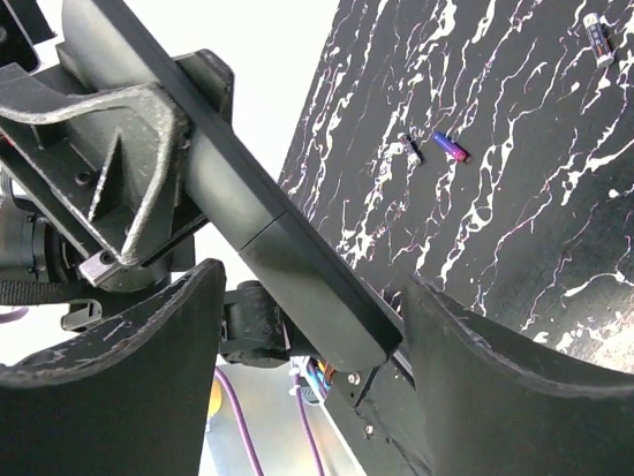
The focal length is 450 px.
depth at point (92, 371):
3 inches.
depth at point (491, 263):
15 inches.
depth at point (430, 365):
4 inches.
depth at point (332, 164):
24 inches.
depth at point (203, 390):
5 inches.
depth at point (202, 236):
31 inches.
